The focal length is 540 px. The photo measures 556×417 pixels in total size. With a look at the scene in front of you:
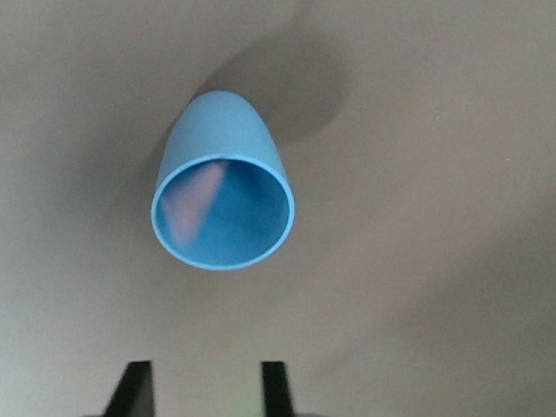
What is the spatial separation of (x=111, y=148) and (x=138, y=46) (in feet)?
0.252

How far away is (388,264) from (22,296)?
308mm

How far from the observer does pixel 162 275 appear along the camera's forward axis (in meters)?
0.435

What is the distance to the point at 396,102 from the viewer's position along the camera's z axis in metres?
0.370

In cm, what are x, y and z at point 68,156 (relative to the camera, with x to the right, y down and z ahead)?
(-14.6, -3.6, 36.1)

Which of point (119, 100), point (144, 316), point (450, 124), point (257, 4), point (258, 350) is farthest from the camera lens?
point (258, 350)

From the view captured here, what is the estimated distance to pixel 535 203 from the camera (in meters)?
0.440

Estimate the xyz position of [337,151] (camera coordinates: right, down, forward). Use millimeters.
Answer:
(42, -42, 388)

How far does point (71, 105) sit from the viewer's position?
0.340 metres

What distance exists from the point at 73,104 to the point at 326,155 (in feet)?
0.583

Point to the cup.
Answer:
(222,206)

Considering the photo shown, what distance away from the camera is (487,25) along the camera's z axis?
0.344m

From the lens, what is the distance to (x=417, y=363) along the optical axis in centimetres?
55.4

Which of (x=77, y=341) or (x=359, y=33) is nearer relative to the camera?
(x=359, y=33)

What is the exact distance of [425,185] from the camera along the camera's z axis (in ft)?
1.366

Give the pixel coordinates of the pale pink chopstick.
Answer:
(193,206)

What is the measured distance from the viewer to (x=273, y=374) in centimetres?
15.5

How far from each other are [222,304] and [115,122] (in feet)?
0.630

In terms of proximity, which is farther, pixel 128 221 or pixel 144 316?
pixel 144 316
